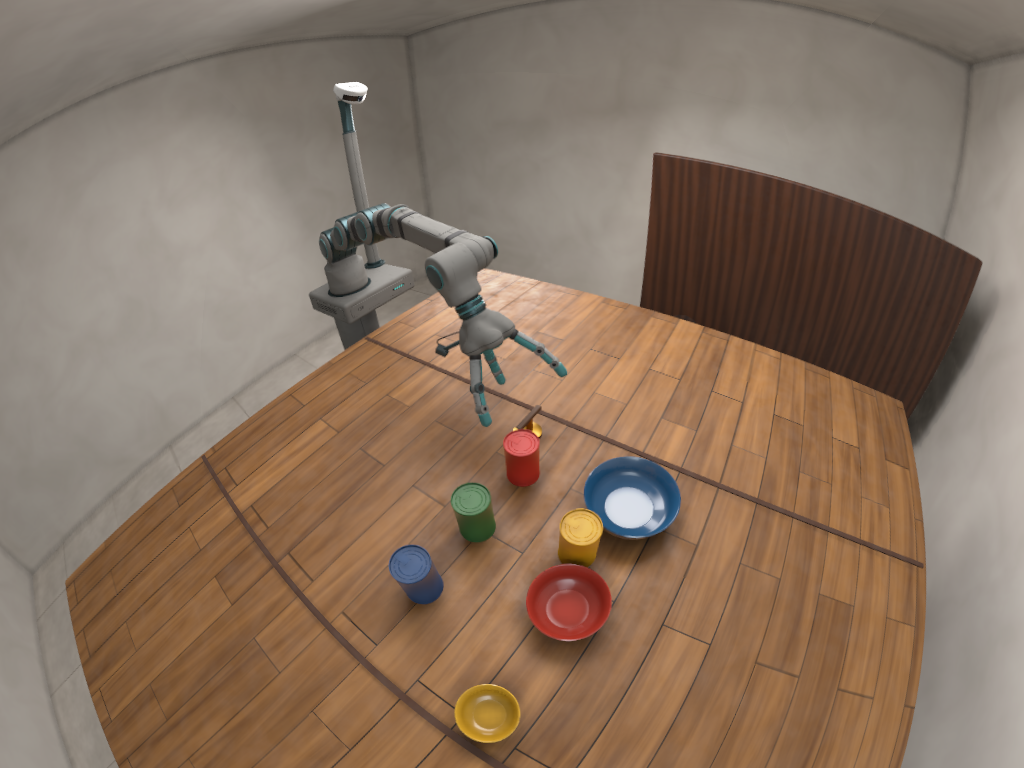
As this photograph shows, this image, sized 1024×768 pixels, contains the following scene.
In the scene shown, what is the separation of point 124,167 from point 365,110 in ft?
5.97

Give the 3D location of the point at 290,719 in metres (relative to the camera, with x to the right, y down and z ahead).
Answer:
(-0.349, 0.528, 0.395)

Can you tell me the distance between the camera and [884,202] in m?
1.31

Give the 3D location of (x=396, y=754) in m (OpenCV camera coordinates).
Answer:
(-0.166, 0.531, 0.375)

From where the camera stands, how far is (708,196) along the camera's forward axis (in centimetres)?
131.0

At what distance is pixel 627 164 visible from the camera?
85.25 inches

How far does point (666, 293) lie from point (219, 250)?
8.632ft

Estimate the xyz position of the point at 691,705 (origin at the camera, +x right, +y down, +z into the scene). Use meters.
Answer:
(0.265, 0.474, 0.407)

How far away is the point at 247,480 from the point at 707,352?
1.28m

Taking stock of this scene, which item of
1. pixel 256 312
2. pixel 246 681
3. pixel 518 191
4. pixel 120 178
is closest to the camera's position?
pixel 246 681

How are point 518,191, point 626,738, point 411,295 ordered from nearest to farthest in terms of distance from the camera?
point 626,738
point 518,191
point 411,295

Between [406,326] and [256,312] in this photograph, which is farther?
[256,312]

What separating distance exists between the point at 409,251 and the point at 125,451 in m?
2.85

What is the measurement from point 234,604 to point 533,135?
2918 mm

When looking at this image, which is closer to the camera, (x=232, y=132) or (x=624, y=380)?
(x=624, y=380)

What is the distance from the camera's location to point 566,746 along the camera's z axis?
0.39 metres

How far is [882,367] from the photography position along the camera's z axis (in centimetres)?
116.1

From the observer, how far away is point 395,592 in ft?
1.95

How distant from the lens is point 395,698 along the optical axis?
0.45m

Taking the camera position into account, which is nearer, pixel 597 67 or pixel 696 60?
pixel 696 60

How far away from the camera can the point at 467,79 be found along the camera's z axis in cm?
235.4

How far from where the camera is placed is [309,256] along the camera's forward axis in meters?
2.57

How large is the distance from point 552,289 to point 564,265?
159.8 cm
